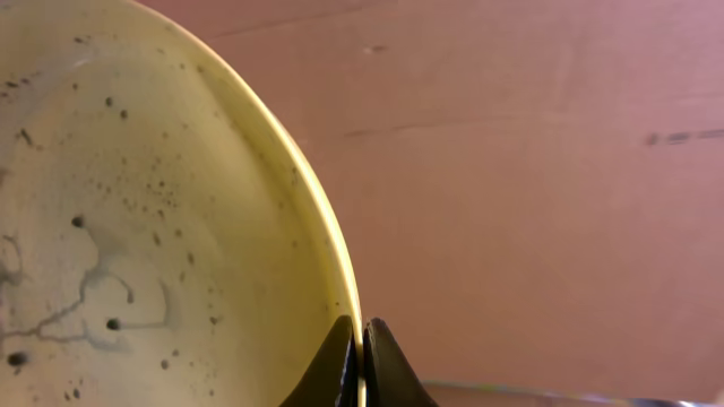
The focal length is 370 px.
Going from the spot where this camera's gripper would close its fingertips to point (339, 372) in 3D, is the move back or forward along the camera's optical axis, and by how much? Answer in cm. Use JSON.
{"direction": "back", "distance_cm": 3.0}

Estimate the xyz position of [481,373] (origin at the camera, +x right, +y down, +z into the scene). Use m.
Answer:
(0.254, 0.356, 0.756)

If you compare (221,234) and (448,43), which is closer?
(221,234)

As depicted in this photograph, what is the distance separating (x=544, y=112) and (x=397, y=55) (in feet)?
0.541

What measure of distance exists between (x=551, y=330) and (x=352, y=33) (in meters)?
0.567

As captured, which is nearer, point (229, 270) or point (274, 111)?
point (229, 270)

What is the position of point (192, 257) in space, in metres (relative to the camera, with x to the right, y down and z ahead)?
(-0.057, 0.019, 0.125)

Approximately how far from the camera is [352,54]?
1.275 ft

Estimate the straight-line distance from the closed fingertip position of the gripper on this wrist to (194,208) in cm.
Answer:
6.9

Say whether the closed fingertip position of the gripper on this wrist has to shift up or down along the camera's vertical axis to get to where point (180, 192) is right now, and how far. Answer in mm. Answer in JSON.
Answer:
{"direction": "up", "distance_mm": 38}

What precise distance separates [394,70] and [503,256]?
31.1cm

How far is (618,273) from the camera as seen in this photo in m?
0.500

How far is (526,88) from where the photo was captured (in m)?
0.371

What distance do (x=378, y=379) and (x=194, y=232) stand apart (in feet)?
0.286

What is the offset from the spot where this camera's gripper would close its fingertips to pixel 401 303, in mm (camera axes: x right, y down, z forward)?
(76, 147, 562)

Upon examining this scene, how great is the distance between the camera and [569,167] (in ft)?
1.366

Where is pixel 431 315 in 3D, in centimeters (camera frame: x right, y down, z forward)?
(13.1, 20.5, 65.9)

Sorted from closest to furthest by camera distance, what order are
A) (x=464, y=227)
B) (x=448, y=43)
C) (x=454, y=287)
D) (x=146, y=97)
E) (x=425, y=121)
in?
(x=146, y=97), (x=448, y=43), (x=425, y=121), (x=464, y=227), (x=454, y=287)

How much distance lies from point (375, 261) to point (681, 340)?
480mm

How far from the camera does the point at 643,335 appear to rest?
56.8cm

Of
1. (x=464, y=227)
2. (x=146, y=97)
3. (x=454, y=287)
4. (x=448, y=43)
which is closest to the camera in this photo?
(x=146, y=97)

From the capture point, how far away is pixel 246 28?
396mm

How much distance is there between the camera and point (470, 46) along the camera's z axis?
0.357 meters

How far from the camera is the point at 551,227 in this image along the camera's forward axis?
478 millimetres

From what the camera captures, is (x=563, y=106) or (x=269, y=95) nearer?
(x=563, y=106)

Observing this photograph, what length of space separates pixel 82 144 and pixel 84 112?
1.1 centimetres

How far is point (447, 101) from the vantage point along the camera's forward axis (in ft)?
1.307
